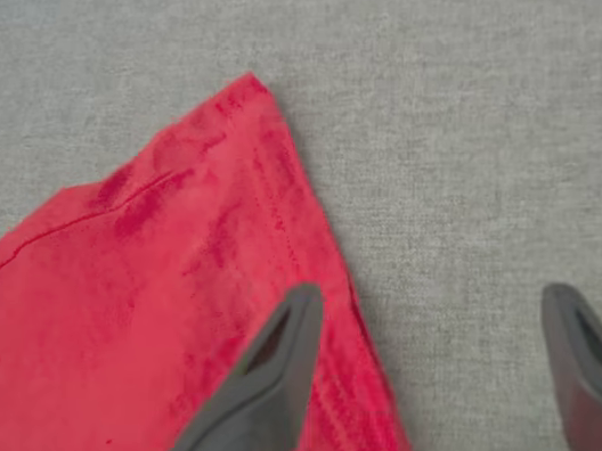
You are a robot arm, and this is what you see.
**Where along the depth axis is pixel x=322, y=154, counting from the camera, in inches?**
~7.3 inches

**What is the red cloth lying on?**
The red cloth is lying on a grey fabric surface.

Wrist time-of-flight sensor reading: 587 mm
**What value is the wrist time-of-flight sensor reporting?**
587 mm

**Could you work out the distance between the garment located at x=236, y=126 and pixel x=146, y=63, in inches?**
~2.4 inches

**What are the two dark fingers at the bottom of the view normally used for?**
They are gripper fingers, used for grasping and holding objects.

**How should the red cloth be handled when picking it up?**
Pinch a raised fold or edge of the cloth gently and lift it slowly so it doesn't snag or slip.

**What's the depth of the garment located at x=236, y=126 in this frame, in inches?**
~7.7 inches

